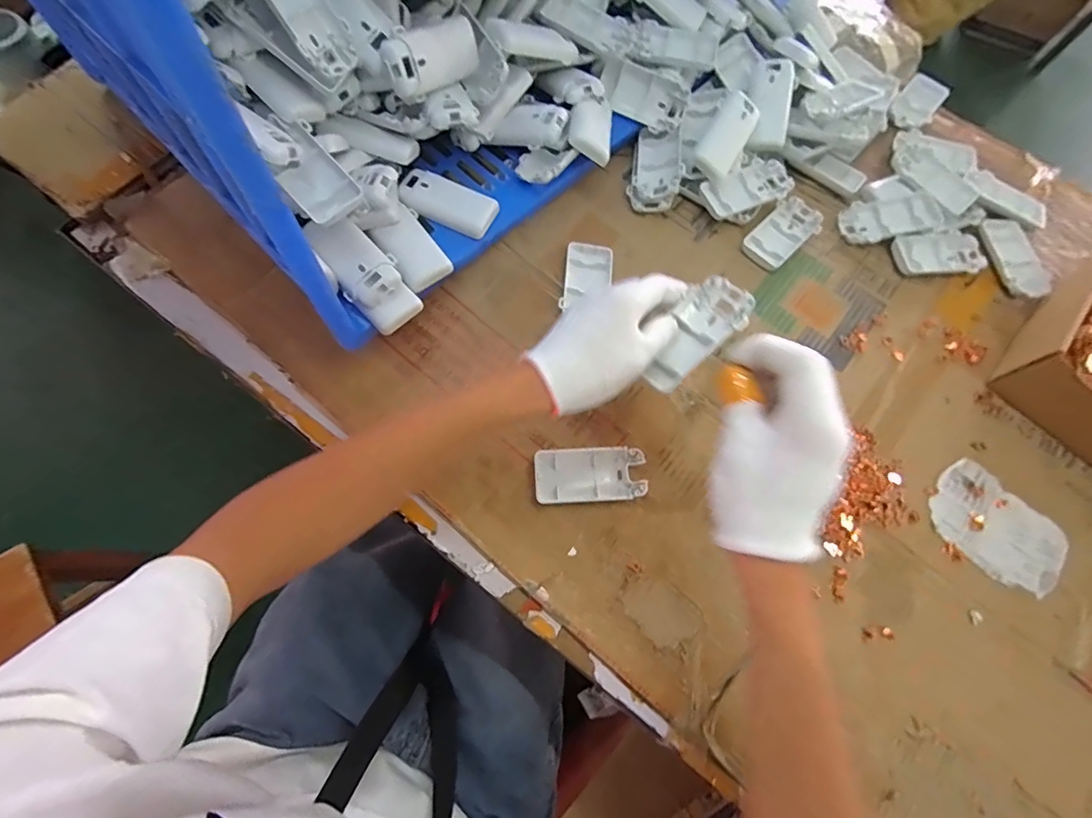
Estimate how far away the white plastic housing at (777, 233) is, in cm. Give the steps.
Endpoints: (754, 262), (810, 206)
True span ≈ 8.4 cm
Span in the image = sqrt((810 - 754)^2 + (262 - 206)^2) = 79 px
Focal length ≈ 490 px
Distance from the camera = focal length * true span / span in the image = 490 * 8.4 / 79 = 52.1 cm
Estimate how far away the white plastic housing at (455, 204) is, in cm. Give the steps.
Endpoints: (401, 181), (492, 222)
True span ≈ 9.6 cm
Span in the image = sqrt((492 - 401)^2 + (222 - 181)^2) = 100 px
Distance from the camera = focal length * true span / span in the image = 490 * 9.6 / 100 = 47.0 cm
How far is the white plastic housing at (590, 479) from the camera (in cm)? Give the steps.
Endpoints: (534, 487), (647, 481)
True span ≈ 9.9 cm
Span in the image = sqrt((647 - 534)^2 + (487 - 481)^2) = 113 px
Distance from the camera = focal length * true span / span in the image = 490 * 9.9 / 113 = 42.9 cm
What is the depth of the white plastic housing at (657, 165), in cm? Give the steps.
Endpoints: (662, 131), (648, 213)
True span ≈ 9.0 cm
Span in the image = sqrt((662 - 648)^2 + (213 - 131)^2) = 83 px
Distance from the camera = focal length * true span / span in the image = 490 * 9.0 / 83 = 53.1 cm
